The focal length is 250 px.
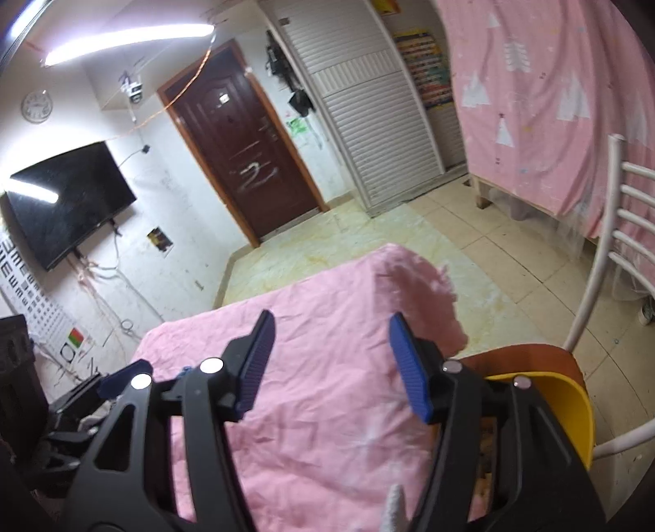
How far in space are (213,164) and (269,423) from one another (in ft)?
8.382

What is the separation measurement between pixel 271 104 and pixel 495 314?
7.681ft

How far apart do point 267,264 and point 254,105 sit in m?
1.529

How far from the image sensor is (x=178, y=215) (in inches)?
77.90

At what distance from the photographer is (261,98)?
6.299 feet

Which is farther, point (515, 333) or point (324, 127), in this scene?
point (324, 127)

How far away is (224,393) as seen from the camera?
0.068 m

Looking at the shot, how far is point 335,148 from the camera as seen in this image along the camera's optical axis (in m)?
1.782

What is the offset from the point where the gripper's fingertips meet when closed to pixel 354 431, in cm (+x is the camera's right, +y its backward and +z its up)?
(1.6, -2.6, -9.2)

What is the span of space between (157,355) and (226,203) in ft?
7.407

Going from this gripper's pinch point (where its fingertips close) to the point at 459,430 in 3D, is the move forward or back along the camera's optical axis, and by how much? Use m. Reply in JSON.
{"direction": "back", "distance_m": 0.079}

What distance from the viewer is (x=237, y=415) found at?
64mm

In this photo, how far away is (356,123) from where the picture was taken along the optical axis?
1.643 metres

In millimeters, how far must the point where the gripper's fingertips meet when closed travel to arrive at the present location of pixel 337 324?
130

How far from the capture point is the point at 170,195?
194.7 centimetres

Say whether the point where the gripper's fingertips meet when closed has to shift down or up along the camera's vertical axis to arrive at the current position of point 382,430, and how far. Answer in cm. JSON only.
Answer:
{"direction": "down", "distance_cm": 8.7}

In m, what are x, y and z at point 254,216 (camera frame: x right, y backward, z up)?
(-0.819, -2.558, 0.437)

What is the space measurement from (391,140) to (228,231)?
6.130ft

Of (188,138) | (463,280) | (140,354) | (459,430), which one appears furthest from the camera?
(188,138)

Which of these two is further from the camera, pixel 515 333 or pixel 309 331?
pixel 515 333

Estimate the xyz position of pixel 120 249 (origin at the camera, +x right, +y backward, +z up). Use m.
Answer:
(-1.311, -1.156, 0.053)

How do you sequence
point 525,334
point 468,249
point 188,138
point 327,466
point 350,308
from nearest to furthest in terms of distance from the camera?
point 327,466 < point 350,308 < point 525,334 < point 468,249 < point 188,138

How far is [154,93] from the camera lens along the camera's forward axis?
1621 mm

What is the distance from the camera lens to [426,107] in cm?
165.8

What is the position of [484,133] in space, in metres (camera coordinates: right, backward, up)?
(0.828, -1.059, 0.676)

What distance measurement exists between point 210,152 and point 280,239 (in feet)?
3.827

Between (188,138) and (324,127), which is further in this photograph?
(188,138)
